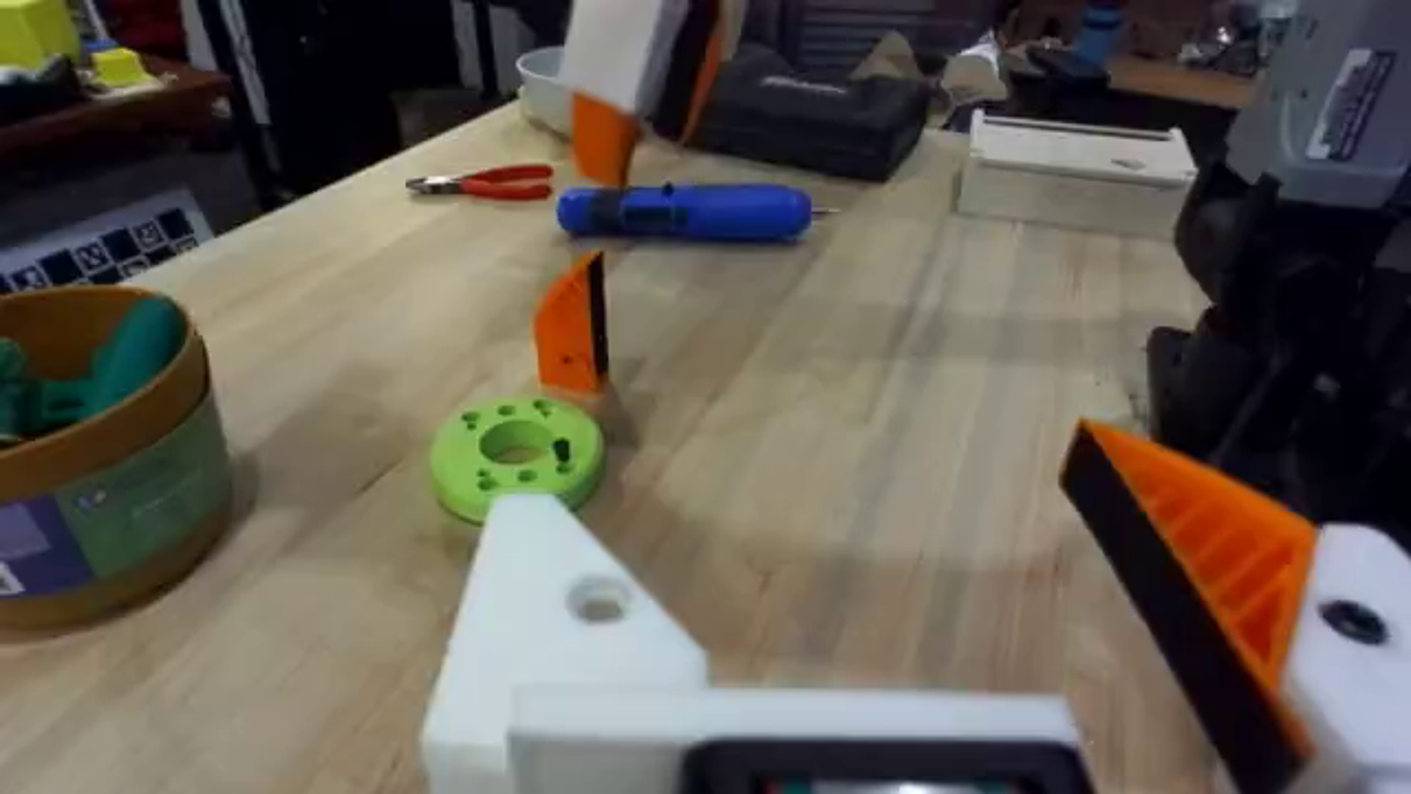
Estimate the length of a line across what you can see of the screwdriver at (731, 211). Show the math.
Actual size ≈ 24.6 cm
Edges: (558, 211), (832, 211)
Apparent size = 832 − 558 = 274 px
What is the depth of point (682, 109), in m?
0.389
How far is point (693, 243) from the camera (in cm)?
66.4
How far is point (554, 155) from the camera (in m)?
0.828
